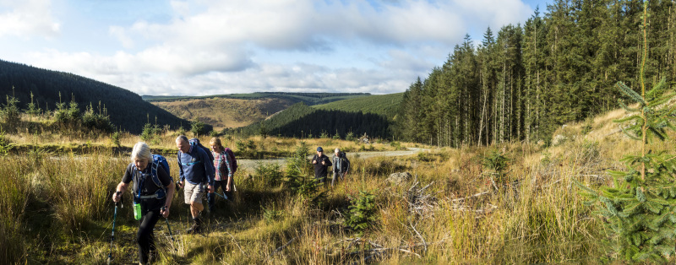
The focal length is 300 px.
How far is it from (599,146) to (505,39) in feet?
90.7

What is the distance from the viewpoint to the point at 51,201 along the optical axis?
5.28 m

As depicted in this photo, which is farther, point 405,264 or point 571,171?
point 571,171

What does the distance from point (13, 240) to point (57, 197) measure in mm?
2142

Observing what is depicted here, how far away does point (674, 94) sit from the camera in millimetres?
2348

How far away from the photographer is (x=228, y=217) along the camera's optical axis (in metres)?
6.43

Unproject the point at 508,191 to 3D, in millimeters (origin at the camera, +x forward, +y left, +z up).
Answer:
(4734, -2663, -932)

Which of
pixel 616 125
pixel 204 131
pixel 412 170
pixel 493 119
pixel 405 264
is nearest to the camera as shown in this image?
pixel 405 264

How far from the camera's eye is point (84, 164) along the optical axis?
584 centimetres

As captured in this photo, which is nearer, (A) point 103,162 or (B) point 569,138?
(A) point 103,162

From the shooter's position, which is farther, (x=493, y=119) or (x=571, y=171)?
(x=493, y=119)

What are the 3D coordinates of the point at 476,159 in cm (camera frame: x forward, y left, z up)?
(938, -428, -85)

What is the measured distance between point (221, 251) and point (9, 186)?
342 centimetres

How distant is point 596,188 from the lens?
4.62 m

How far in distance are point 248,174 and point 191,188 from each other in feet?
11.9

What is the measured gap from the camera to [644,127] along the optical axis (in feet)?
8.27

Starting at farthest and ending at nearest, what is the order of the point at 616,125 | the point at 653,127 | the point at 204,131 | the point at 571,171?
the point at 204,131, the point at 616,125, the point at 571,171, the point at 653,127

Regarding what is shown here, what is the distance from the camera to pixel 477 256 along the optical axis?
3.05 meters

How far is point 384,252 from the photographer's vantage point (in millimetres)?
3709

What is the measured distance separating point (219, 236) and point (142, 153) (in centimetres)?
194

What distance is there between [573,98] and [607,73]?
273 centimetres

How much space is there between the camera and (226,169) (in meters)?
6.51

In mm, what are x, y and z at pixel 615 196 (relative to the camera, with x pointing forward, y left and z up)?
(2570, -2357, -542)
